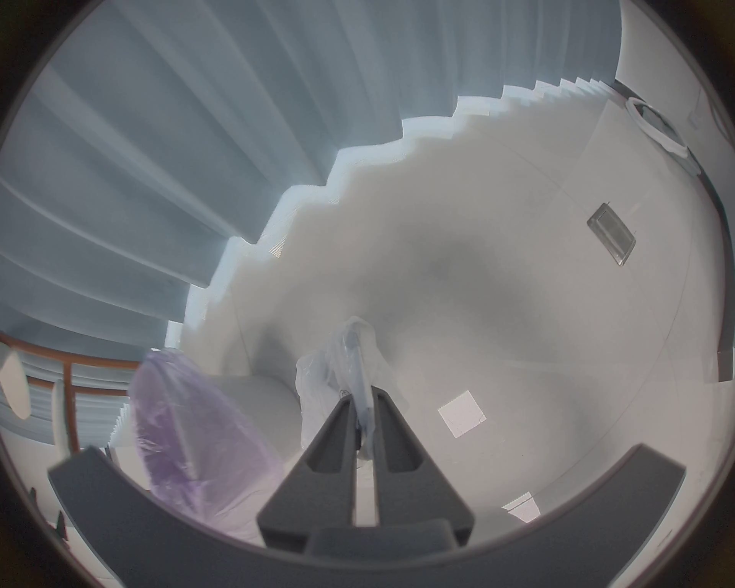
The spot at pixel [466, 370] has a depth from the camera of twenty-seven centimetres.
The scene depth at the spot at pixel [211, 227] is forty-two centimetres.
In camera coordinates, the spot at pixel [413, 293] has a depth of thirty-three centimetres.
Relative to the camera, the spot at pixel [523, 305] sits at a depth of twenty-seven centimetres.
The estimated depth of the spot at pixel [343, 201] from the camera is forty-four centimetres.
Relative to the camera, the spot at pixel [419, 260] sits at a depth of thirty-four centimetres.
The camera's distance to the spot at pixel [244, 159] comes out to thirty-four centimetres.
